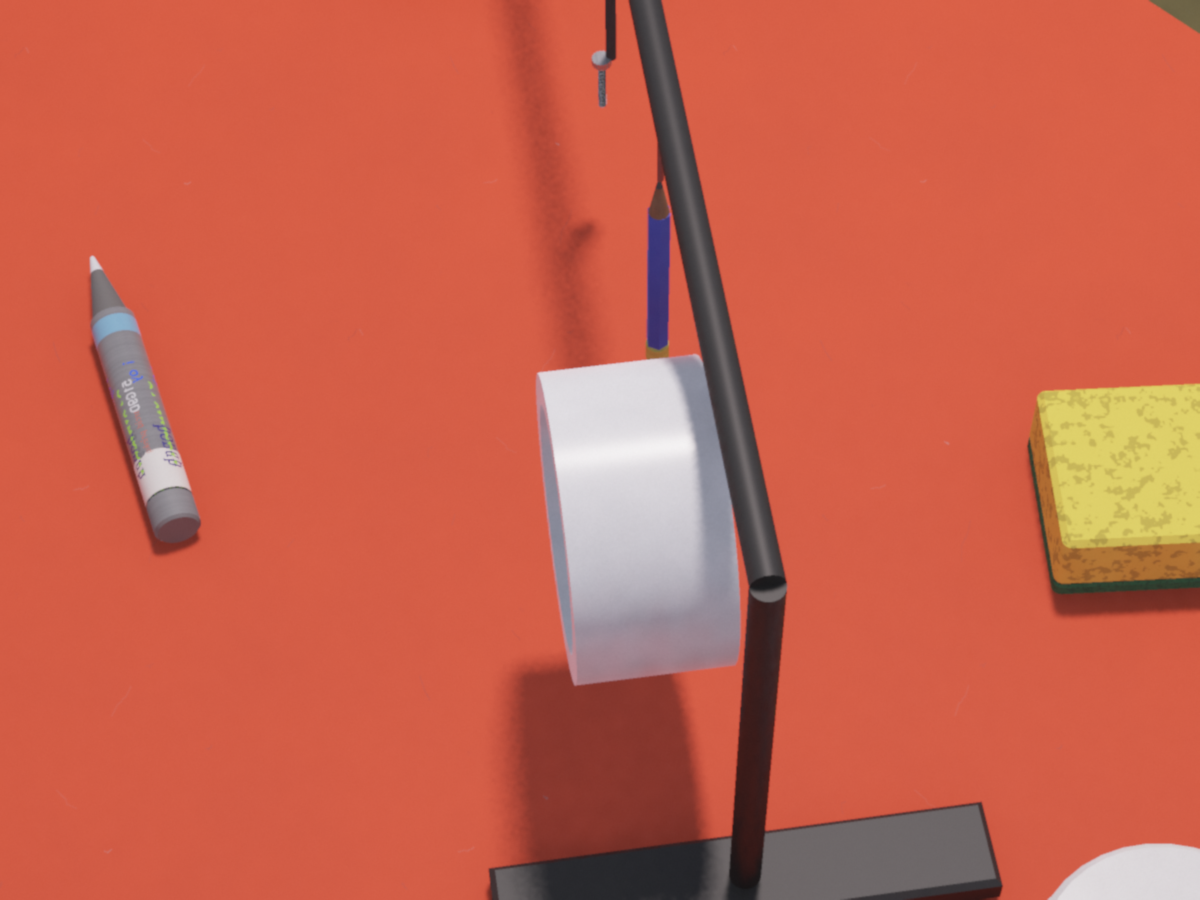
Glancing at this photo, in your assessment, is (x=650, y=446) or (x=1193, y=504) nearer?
(x=650, y=446)

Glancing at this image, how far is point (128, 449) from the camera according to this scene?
0.947m

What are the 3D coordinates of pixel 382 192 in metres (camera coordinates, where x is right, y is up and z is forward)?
(-0.083, 0.098, 1.025)

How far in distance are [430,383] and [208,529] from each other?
3.85 inches

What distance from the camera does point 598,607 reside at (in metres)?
0.766

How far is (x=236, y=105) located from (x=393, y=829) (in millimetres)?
322

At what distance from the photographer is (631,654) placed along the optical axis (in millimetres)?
780

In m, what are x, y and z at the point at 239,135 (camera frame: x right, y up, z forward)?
(-0.140, 0.122, 1.042)

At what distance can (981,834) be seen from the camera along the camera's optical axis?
2.808 ft

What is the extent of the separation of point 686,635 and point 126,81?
40.4 cm

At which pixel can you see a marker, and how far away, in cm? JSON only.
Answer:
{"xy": [141, 414], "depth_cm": 94.7}

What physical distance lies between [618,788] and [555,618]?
0.068 meters

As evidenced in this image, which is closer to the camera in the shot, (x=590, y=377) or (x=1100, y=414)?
(x=590, y=377)

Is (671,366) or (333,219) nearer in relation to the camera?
(671,366)

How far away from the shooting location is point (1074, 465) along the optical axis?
911mm

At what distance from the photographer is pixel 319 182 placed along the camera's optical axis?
102.8 centimetres

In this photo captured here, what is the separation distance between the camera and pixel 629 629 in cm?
77.1

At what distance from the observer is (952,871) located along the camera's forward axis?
849 mm
